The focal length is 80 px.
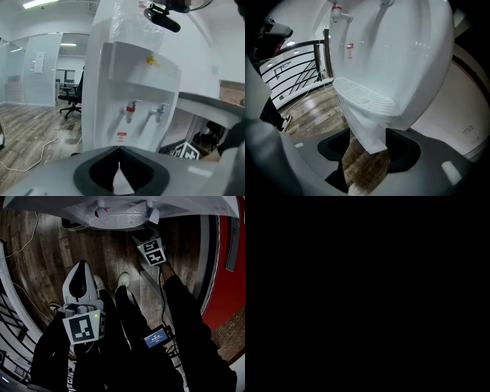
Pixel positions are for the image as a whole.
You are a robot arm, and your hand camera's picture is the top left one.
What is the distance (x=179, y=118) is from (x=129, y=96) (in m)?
1.00

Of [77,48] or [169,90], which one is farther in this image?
[77,48]

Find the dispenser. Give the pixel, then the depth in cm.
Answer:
(130,88), 23.1 cm

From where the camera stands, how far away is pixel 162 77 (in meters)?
0.23

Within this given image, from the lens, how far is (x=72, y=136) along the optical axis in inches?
34.37

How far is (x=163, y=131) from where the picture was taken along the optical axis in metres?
0.29

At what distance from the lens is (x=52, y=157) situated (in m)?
0.47

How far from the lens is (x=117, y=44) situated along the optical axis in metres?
0.18

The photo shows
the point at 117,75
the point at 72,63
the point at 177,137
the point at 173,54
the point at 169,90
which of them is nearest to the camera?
the point at 117,75

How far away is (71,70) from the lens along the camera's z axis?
446.7 centimetres

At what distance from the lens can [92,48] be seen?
423 mm

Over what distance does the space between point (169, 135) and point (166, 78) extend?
3.178ft

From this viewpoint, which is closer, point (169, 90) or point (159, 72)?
point (159, 72)

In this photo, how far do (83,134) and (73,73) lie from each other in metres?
5.38

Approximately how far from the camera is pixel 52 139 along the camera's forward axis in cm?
70.8

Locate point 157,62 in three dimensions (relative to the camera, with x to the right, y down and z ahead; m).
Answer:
(0.103, -0.105, 0.216)

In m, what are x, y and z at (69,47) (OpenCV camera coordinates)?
(-2.795, -2.858, 3.466)

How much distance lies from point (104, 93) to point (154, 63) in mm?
165
